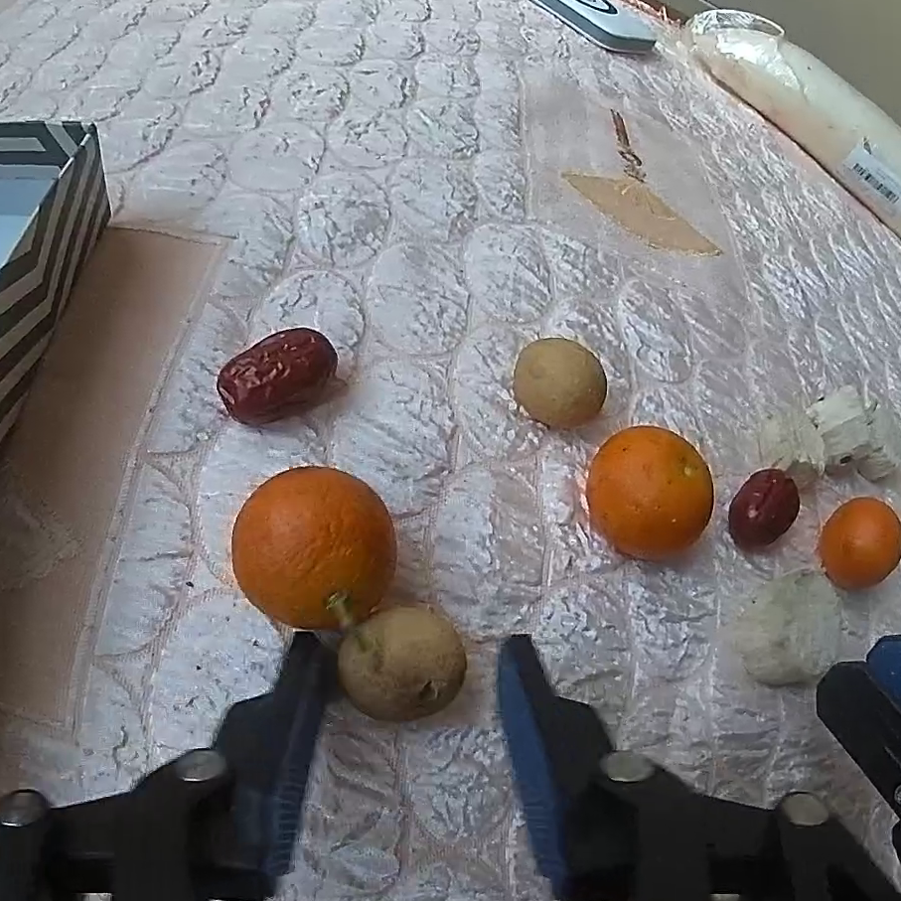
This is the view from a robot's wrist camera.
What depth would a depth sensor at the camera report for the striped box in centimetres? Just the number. 11.6
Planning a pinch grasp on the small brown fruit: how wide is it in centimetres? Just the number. 2.5
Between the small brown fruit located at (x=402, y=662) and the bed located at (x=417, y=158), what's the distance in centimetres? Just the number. 17.5
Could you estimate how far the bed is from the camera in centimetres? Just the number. 19.5
